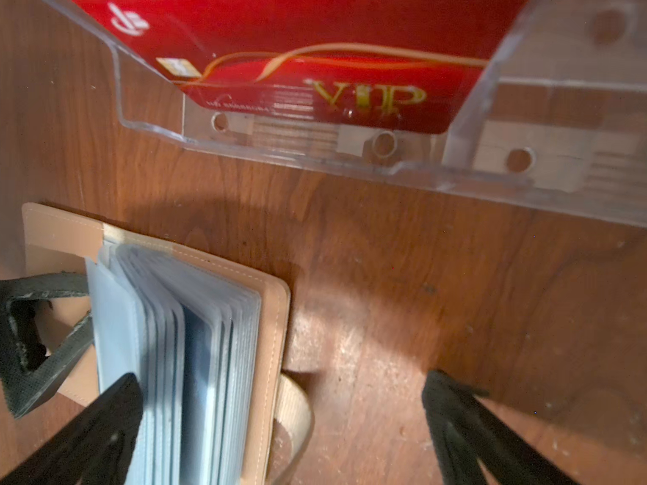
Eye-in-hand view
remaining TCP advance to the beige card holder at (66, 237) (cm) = 7.3
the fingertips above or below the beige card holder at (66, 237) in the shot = below
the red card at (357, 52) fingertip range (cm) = 9.3
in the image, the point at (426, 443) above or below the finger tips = below
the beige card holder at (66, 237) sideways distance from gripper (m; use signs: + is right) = -0.120
